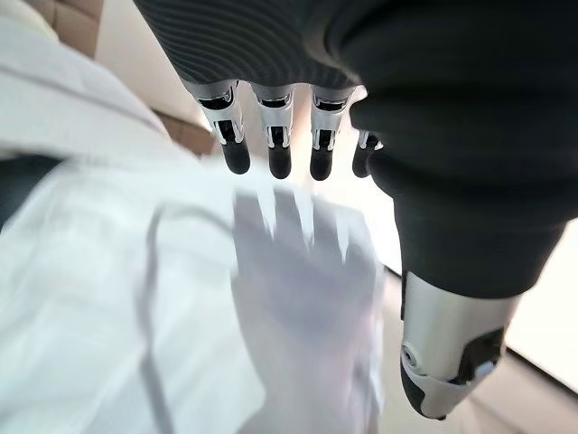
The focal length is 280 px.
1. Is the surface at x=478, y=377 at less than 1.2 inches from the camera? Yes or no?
No
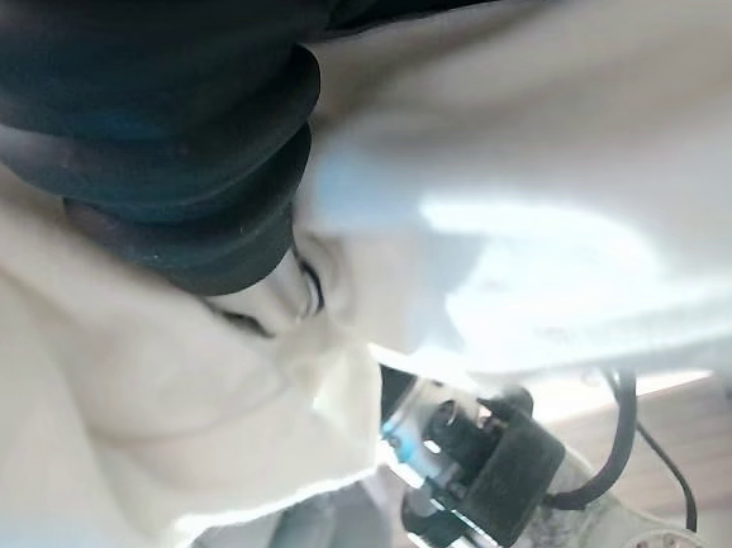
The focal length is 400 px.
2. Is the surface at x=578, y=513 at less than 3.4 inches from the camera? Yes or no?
No
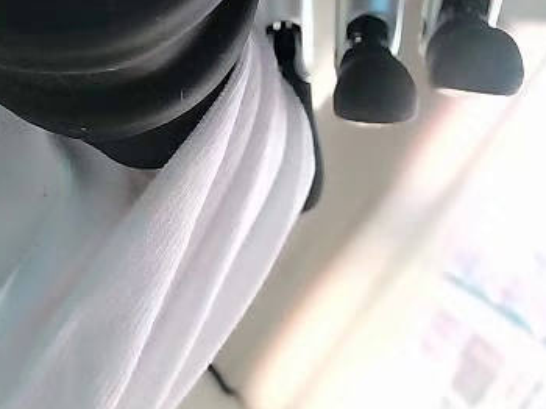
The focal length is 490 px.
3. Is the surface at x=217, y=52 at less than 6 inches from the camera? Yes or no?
Yes
